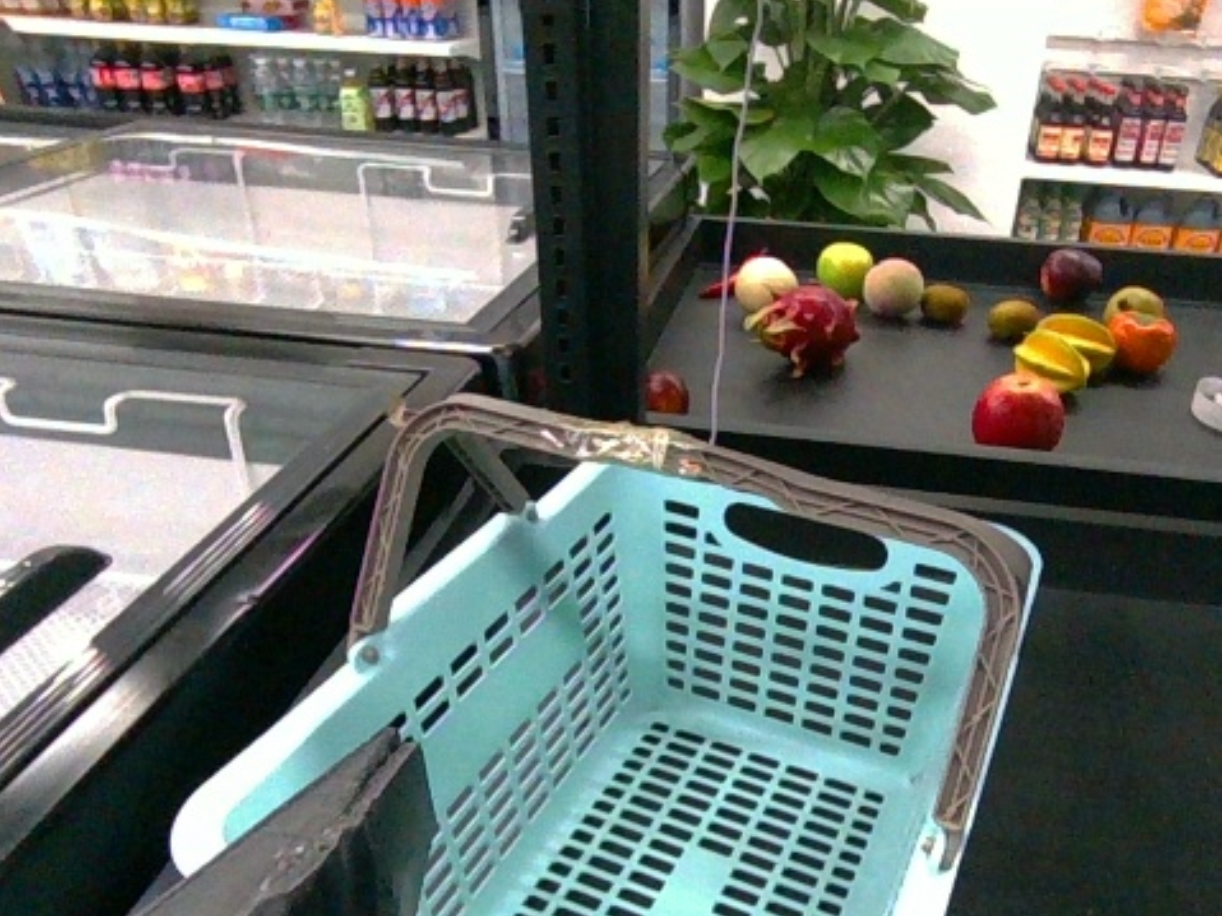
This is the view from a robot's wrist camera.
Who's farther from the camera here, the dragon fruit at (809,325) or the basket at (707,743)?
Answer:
From the camera's viewpoint, the farther of the dragon fruit at (809,325) and the basket at (707,743) is the dragon fruit.
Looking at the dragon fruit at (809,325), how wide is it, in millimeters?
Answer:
The span of the dragon fruit at (809,325) from edge to edge is 104 mm.
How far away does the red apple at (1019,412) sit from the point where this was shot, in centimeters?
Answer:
From the lens, the red apple at (1019,412) is about 108 cm away.
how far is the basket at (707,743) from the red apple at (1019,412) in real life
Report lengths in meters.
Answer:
The direct distance between the red apple at (1019,412) and the basket at (707,743) works out to 0.57 m.
